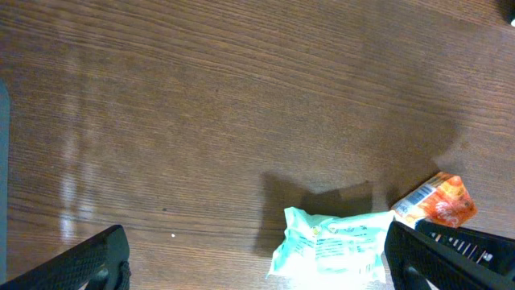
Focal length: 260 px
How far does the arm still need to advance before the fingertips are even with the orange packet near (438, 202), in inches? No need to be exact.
roughly 6 in
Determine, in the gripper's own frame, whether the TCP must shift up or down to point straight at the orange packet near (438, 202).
down
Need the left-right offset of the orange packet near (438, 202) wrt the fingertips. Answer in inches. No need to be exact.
right 8 in
